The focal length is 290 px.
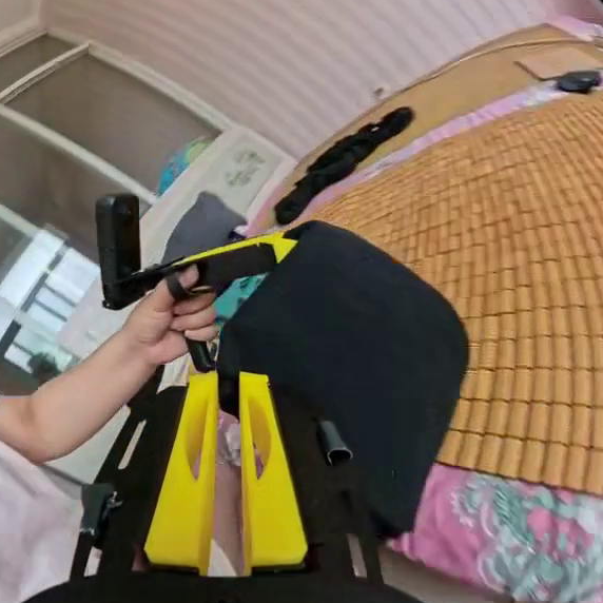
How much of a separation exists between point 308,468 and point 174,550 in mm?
41

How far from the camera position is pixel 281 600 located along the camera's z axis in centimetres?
3.4

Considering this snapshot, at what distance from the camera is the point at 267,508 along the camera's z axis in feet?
0.19

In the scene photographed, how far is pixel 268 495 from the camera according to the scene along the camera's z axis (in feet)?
0.20

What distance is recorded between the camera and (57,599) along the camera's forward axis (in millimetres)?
21

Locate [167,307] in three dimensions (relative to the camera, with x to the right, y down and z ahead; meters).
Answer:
(-0.122, 0.002, 0.253)

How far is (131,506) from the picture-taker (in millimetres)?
50

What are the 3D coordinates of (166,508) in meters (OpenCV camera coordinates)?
(-0.030, 0.048, 0.052)

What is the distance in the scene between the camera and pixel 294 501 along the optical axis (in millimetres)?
62

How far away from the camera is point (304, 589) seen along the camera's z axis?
37mm

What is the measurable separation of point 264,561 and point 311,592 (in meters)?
0.01

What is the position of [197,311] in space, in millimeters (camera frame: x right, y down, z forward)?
(-98, 7, 270)

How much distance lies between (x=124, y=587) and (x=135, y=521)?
0.064 ft

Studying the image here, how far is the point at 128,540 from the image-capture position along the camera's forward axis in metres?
0.04

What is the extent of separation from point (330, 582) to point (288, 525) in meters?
0.02

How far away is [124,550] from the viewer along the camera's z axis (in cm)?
3.9
